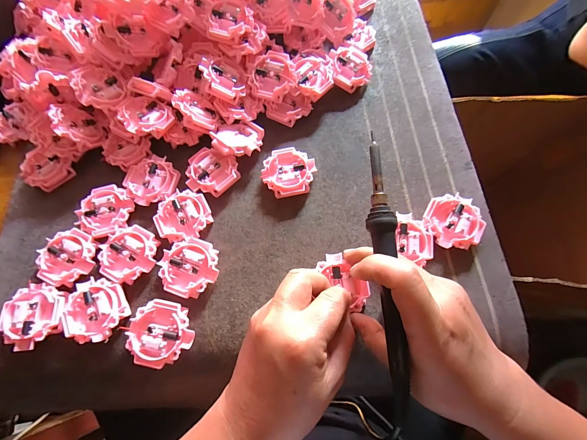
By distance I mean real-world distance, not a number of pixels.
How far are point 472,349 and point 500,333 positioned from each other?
0.093m

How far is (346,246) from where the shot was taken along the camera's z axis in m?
0.278

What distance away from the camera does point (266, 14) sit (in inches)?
12.61

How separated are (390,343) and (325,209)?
140 mm

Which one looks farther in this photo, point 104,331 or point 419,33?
point 419,33

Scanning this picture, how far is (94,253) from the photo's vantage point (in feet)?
0.889

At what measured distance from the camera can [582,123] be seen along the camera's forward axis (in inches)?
22.29

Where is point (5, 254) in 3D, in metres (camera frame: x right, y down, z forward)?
(-0.290, 0.035, 0.286)

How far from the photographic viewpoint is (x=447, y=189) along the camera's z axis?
0.967 ft

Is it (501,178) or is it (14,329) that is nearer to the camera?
(14,329)

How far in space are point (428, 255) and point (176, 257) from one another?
0.232 metres

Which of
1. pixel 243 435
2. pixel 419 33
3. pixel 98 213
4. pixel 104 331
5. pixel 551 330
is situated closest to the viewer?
pixel 243 435

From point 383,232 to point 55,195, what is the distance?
1.130ft

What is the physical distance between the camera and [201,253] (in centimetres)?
26.3

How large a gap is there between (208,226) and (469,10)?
1.184 meters

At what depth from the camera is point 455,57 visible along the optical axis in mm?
603

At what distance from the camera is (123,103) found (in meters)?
0.301

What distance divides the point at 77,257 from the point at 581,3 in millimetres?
1030

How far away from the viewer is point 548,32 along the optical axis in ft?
2.145

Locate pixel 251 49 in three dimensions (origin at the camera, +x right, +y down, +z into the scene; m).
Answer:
(-0.046, -0.185, 0.308)

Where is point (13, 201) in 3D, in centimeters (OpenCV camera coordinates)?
(-30.4, -2.0, 30.7)

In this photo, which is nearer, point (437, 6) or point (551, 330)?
point (551, 330)

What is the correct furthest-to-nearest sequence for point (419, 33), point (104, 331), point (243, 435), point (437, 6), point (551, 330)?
point (437, 6) > point (551, 330) > point (419, 33) > point (104, 331) > point (243, 435)
